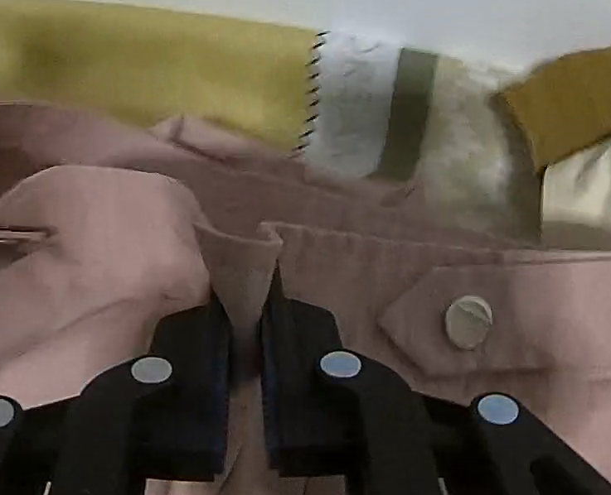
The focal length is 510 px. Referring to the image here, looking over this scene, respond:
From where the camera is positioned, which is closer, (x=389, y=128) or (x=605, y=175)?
(x=605, y=175)

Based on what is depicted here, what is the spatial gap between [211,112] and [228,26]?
0.206 ft

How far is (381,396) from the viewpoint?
7.4cm

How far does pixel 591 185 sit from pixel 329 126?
173 mm

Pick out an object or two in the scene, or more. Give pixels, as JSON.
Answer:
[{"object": "pink jacket", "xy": [90, 266]}, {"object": "olive band", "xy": [405, 108]}, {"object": "snap button", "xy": [467, 319]}]

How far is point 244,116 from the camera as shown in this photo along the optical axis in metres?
0.339

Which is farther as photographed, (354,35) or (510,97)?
(354,35)

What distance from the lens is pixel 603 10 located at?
215 mm

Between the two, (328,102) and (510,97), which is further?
(328,102)

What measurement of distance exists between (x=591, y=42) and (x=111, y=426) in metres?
0.278

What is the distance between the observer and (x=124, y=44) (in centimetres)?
34.9

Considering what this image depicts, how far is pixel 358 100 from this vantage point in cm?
30.1

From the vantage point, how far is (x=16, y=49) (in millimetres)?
402

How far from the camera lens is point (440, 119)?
0.283 m

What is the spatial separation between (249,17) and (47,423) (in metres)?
0.307

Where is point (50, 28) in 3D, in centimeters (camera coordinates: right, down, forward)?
(-21.9, -18.4, 37.4)

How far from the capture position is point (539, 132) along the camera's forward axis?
218 millimetres

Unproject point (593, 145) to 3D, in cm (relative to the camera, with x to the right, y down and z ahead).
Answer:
(12.9, -3.8, 20.0)
